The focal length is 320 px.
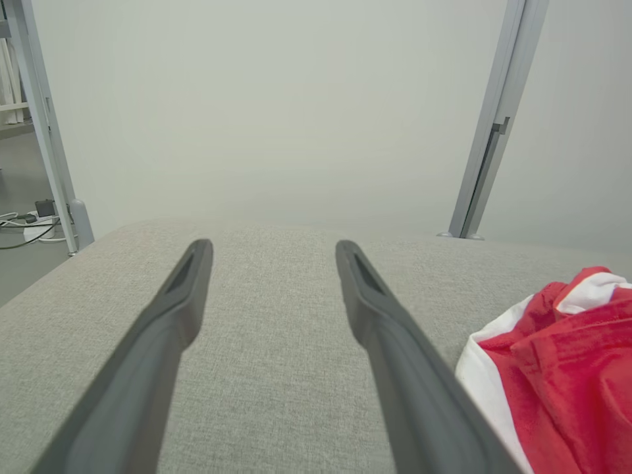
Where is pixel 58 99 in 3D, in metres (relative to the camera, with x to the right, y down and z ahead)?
(-0.619, -0.331, 0.692)

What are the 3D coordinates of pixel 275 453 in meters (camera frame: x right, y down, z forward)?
(-0.024, 0.132, 0.194)

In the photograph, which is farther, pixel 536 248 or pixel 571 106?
pixel 571 106

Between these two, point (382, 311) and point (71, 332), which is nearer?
point (382, 311)

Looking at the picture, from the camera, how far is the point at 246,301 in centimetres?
30.8

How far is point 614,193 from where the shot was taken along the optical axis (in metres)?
0.706

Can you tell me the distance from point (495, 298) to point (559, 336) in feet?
0.420

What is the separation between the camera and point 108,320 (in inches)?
10.85

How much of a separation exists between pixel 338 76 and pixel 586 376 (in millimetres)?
607

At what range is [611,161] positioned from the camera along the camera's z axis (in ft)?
2.225

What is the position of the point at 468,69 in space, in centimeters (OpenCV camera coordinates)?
(28.7, -31.6, 61.9)

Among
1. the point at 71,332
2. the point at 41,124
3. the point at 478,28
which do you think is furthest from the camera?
the point at 41,124

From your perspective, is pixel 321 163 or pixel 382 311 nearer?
pixel 382 311

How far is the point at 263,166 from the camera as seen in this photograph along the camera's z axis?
2.414ft

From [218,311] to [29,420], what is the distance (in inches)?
5.99

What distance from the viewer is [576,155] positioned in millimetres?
679

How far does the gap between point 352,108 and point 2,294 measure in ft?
3.504

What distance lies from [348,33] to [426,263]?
1.545ft

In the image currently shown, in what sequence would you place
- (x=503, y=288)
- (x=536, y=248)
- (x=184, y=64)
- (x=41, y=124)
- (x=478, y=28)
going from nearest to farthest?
(x=503, y=288) → (x=536, y=248) → (x=478, y=28) → (x=184, y=64) → (x=41, y=124)

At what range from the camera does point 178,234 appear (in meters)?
0.439

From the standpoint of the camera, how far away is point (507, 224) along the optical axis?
0.761m

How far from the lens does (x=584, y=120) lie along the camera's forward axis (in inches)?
25.47

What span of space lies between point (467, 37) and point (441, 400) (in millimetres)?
712
